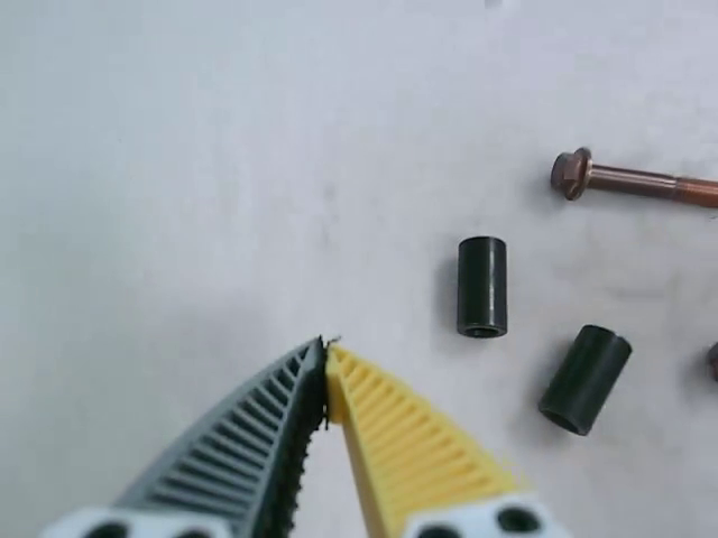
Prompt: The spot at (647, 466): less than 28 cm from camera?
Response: Yes.

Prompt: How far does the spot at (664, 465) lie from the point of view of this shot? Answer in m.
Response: It's 0.176 m away.

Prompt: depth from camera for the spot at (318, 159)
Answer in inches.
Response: The camera is 9.3 in from the spot at (318, 159).

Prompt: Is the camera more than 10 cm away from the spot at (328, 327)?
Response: Yes.

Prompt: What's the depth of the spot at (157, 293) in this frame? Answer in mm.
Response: I'd estimate 226 mm.

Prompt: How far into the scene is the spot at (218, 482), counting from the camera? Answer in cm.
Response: 8.5 cm from the camera.

